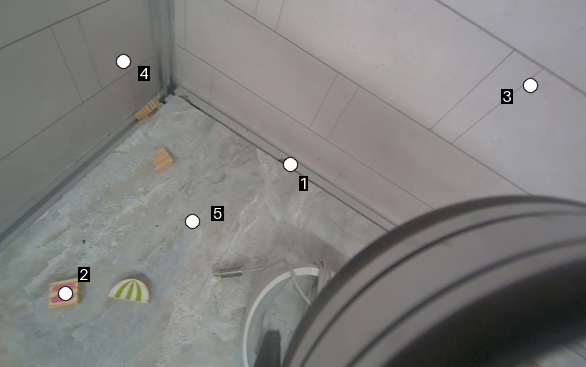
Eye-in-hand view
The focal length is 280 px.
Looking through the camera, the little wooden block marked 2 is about 33.5 centimetres away.
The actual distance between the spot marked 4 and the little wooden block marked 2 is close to 34.6 centimetres.
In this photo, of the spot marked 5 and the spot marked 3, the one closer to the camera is the spot marked 3.
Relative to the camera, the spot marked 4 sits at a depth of 46.1 centimetres.
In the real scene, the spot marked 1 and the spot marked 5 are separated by 22.2 centimetres, point to point.
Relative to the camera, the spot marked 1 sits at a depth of 56.9 centimetres.
